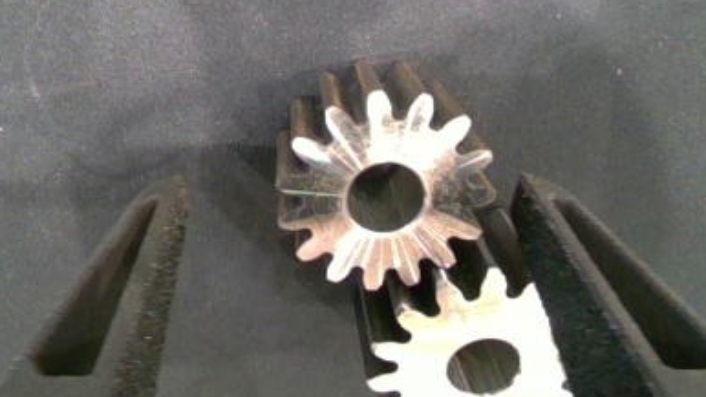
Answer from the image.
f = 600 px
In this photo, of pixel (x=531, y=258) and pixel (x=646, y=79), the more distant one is pixel (x=646, y=79).
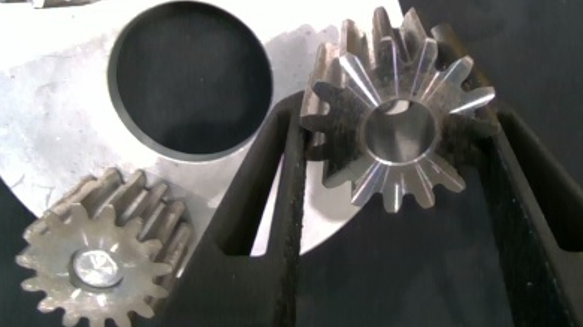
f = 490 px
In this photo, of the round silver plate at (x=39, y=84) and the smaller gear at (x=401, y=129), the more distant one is the round silver plate.
